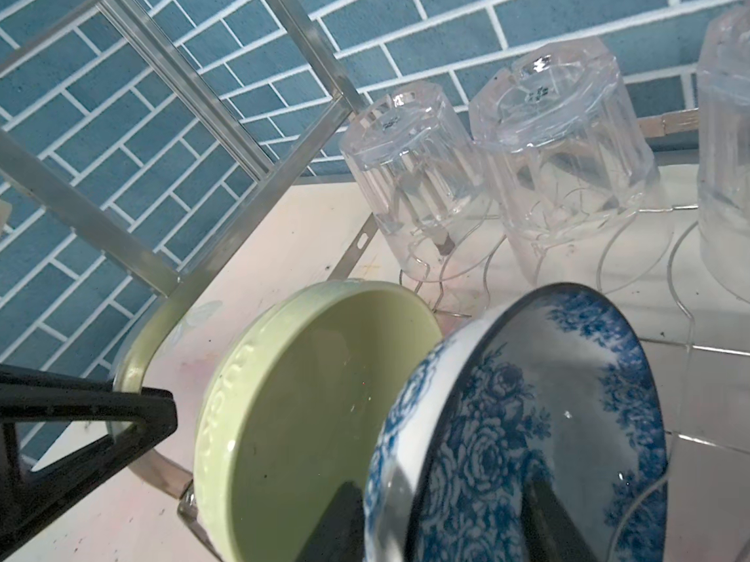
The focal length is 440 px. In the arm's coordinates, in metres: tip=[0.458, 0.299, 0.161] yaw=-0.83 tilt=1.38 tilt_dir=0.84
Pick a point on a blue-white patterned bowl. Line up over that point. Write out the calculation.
Blue-white patterned bowl: at (544, 400)
Going straight down, the gripper lands at: (430, 501)
Gap right in the picture ≈ 0.016 m
Gap up in the picture ≈ 0.055 m
Picture right, in the arm's axes = (cos(yaw), sin(yaw)) = (cos(-0.83), sin(-0.83)) = (0.675, -0.738)
Picture up, in the arm's axes = (-sin(yaw), cos(yaw)) = (0.738, 0.675)
Move = gap right × picture right + gap up × picture up = 0.016 × (0.675, -0.738) + 0.055 × (0.738, 0.675) = (0.051, 0.025) m
Goal = tip + move = (0.458, 0.299) + (0.051, 0.025) = (0.509, 0.324) m
Length of the move = √(0.051² + 0.025²) = 0.057 m
Lined up to begin with (within 0.02 m)? 0.057 ≥ 0.02, so no
